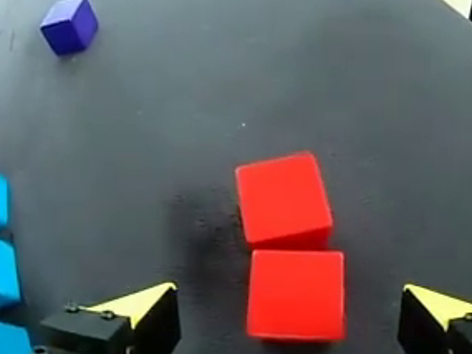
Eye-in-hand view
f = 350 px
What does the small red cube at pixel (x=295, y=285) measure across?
About 3.1 cm
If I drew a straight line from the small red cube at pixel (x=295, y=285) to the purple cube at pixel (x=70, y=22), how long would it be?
About 22.1 cm
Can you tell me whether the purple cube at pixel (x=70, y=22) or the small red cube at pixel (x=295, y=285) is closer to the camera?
The small red cube
